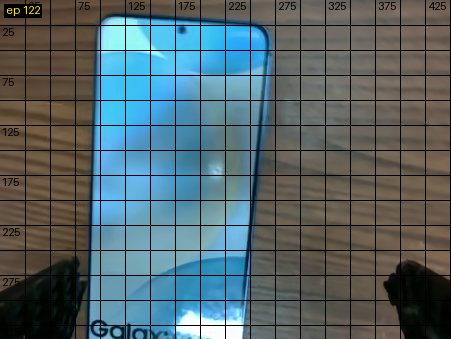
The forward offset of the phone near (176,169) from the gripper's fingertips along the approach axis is 4.9 cm.
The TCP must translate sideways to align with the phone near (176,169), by 2.2 cm to the left.
